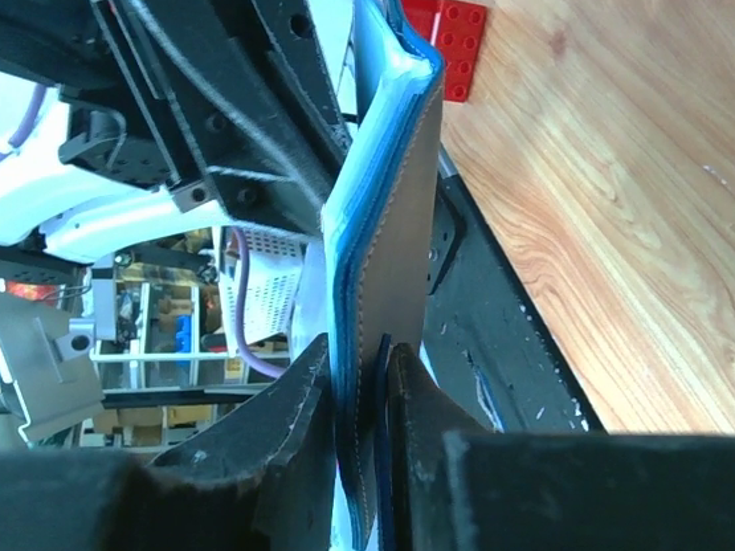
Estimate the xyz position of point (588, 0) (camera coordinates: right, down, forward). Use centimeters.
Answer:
(11.1, -13.7, 27.8)

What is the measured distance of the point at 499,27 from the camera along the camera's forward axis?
36.1 centimetres

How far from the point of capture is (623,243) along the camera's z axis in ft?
0.828

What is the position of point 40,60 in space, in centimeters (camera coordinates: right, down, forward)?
(-13.9, -9.2, 24.5)

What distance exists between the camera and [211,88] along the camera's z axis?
0.184 meters

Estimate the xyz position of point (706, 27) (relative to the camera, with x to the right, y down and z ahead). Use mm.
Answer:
(131, -96, 213)

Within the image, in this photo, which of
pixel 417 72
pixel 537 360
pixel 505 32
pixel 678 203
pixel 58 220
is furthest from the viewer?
pixel 58 220

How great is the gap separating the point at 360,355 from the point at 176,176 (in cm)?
14.9

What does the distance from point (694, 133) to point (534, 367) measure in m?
0.150

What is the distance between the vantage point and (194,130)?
0.206m

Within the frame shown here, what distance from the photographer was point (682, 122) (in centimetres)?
22.2

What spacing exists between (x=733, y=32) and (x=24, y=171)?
0.402m

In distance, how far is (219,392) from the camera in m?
4.893

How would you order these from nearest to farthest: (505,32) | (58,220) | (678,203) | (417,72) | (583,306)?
1. (417,72)
2. (678,203)
3. (583,306)
4. (505,32)
5. (58,220)

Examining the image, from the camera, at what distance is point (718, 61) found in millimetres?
207

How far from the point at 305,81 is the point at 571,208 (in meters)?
0.164

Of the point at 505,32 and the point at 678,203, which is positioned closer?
the point at 678,203

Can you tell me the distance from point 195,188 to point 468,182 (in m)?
0.220

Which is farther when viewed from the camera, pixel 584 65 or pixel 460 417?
pixel 584 65

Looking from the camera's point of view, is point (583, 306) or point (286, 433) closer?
point (286, 433)

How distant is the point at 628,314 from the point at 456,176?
19.9 centimetres

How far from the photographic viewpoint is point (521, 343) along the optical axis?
328 millimetres

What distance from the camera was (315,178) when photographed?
0.580ft
